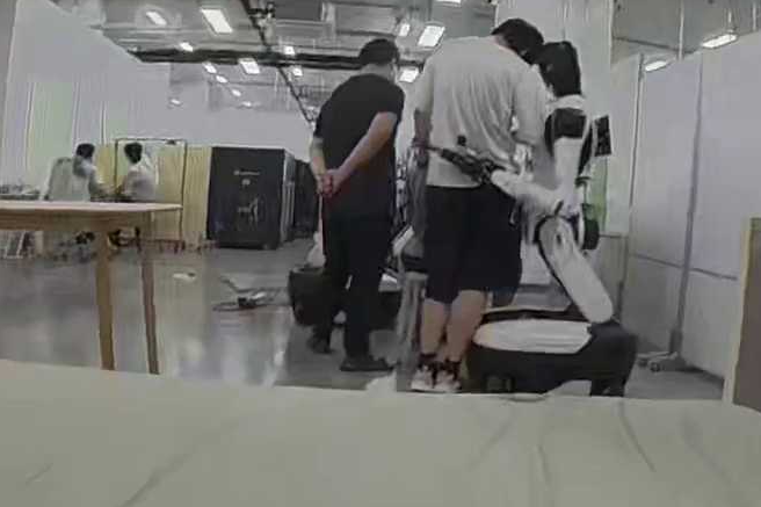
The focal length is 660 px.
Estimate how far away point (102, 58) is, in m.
7.295
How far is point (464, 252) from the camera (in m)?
2.789
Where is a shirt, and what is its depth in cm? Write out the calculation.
Pixel: (485, 103)
Edge pixels: (413, 85), (545, 110)
Apparent span = sqrt((545 - 413)^2 + (110 - 85)^2) = 134 px
Physical span: about 56.3 cm
Distance from the camera = focal length * physical span / apparent span = 660 * 56.3 / 134 = 277.3 cm
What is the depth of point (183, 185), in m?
7.470
